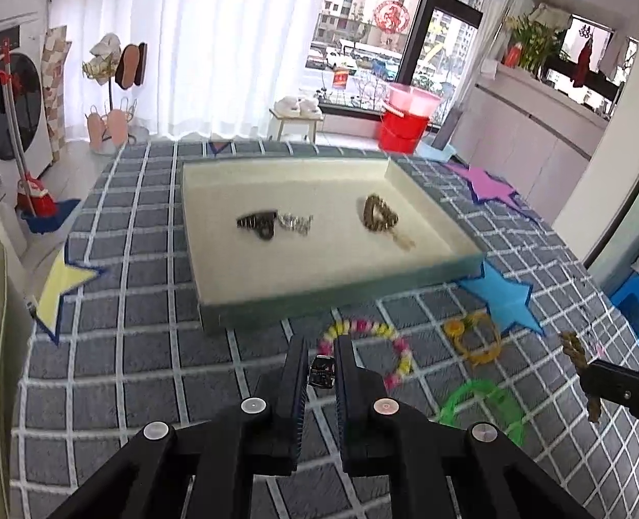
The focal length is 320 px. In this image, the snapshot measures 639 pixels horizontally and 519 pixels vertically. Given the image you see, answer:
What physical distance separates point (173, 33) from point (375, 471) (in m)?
1.907

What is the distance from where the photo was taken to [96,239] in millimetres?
256

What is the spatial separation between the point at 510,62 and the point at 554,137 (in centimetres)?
73.6

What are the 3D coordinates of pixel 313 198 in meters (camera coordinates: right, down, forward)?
(-0.007, -0.072, 0.369)

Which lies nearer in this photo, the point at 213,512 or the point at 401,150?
the point at 213,512

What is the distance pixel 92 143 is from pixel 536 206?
8.268 feet

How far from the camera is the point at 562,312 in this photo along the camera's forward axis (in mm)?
319

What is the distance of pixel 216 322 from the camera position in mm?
210

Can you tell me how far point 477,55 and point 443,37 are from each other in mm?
275

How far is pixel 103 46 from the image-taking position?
105.1 centimetres

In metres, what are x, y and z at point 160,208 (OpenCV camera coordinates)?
(-0.171, -0.055, 0.308)

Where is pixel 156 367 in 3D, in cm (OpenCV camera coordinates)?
(-11.2, 7.4, 18.8)

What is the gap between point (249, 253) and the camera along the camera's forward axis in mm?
282

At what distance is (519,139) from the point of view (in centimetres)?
154.5

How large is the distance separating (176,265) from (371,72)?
6.936ft

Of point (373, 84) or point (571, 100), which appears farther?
point (373, 84)

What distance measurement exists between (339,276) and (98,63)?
1.745 metres

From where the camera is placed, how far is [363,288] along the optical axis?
25.2 cm

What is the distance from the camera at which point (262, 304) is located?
21.5cm

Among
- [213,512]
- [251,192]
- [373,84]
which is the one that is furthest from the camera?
[373,84]

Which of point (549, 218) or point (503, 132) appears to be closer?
point (549, 218)

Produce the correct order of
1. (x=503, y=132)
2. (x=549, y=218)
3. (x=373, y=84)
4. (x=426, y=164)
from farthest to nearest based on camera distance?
1. (x=373, y=84)
2. (x=503, y=132)
3. (x=549, y=218)
4. (x=426, y=164)

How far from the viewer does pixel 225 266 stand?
264 mm
